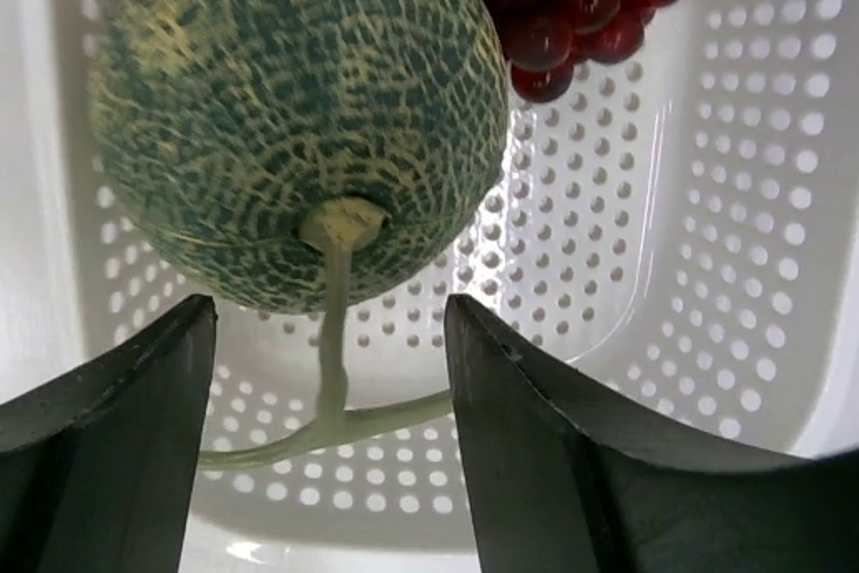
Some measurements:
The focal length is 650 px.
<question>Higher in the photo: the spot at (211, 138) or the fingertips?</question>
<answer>the spot at (211, 138)</answer>
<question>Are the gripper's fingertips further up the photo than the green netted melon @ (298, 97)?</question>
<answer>no</answer>
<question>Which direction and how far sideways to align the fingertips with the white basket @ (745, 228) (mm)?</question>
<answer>right by 144mm</answer>
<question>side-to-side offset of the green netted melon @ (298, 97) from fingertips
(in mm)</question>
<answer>left by 6mm</answer>
